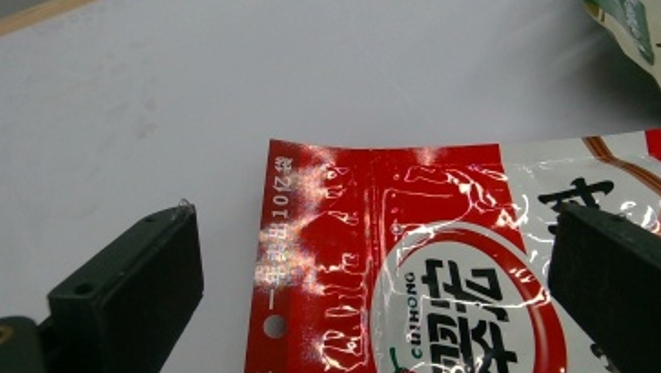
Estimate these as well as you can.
depth order point (627, 353) vs the red pouch at (454, 315) - farther - The red pouch at (454, 315)
point (179, 219) depth from viewpoint - 3.4 inches
farther from lens, point (532, 26) or point (485, 131) - Point (532, 26)
